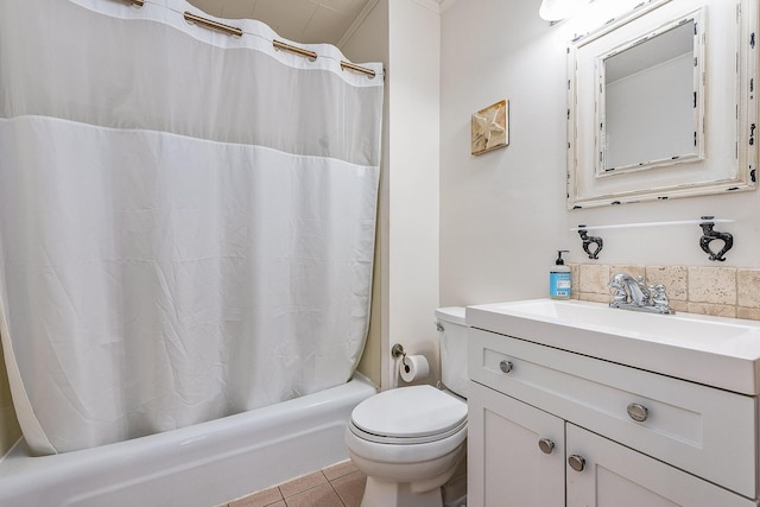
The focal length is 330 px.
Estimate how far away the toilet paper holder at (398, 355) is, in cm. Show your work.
Opposite edges: (395, 343), (408, 371)
True size ≈ 15.6 cm
Size in pixels = √((408 - 395)² + (371 - 343)²) = 31 px
Distance from the camera = focal length · true size / size in pixels = 330 · 15.6 / 31 = 166.1 cm
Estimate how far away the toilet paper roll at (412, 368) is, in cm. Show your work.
Opposite edges: (399, 368), (429, 368)
True size ≈ 14.9 cm
Size in pixels = 429 - 399 = 30 px
Distance from the camera = focal length · true size / size in pixels = 330 · 14.9 / 30 = 163.9 cm
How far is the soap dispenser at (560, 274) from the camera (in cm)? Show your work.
Opposite edges: (560, 250), (560, 299)
True size ≈ 17.5 cm
Size in pixels = 299 - 250 = 49 px
Distance from the camera = focal length · true size / size in pixels = 330 · 17.5 / 49 = 117.9 cm
